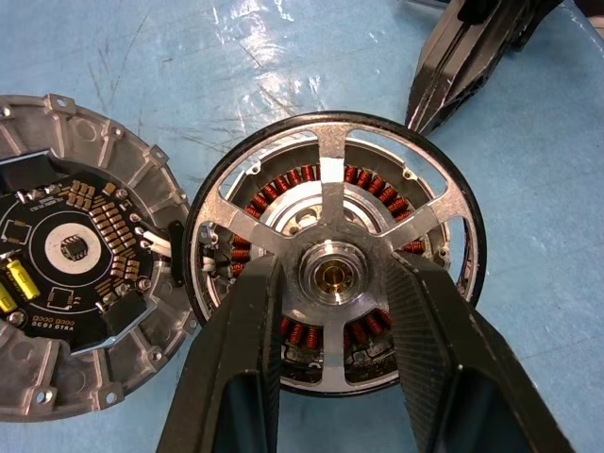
the spoked rotor at x=332, y=275 distance from viewpoint ... 0.102 m.
measured depth of the surface at x=101, y=131 ... 0.121 m.
measured depth of the surface at x=386, y=256 ... 0.101 m.
